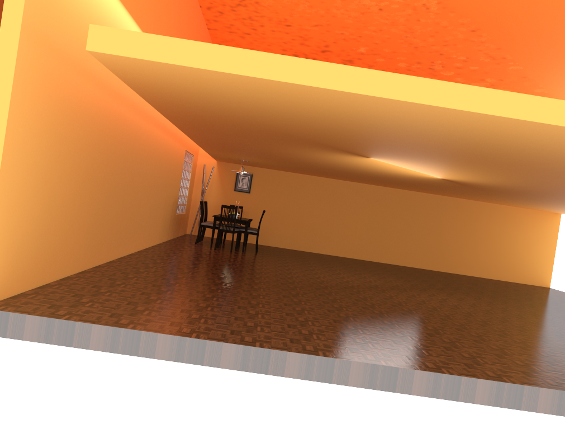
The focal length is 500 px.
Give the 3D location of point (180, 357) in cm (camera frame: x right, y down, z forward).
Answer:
(-66, 93, 319)

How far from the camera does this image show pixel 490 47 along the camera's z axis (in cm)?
861

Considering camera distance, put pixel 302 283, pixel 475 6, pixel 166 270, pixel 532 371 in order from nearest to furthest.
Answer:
pixel 532 371, pixel 166 270, pixel 302 283, pixel 475 6

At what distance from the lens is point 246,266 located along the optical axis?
7080 millimetres

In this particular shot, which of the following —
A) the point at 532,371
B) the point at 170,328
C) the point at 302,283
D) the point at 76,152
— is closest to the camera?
the point at 170,328

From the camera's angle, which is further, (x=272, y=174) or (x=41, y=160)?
(x=272, y=174)

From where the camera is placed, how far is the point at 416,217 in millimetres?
11281

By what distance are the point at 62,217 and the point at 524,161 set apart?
4.32 meters

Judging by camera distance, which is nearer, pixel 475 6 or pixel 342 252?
pixel 475 6

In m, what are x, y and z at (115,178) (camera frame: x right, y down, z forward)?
(-1.84, -0.37, 5.47)

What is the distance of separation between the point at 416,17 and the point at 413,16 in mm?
57

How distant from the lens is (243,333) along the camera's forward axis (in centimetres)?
348

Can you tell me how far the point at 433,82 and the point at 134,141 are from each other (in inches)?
154

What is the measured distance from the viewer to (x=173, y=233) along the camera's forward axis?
9.51 m

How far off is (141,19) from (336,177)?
5.85 metres

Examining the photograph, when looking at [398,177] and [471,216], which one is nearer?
[398,177]

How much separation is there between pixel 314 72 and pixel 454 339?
2.65 metres

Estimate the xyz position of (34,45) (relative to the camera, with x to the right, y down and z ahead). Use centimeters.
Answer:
(-166, -112, 333)

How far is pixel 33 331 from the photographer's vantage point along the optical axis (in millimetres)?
3156

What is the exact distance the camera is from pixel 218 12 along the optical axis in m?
8.89

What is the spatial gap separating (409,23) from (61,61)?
19.8 ft

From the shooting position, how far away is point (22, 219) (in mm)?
3515

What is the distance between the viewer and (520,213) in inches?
447
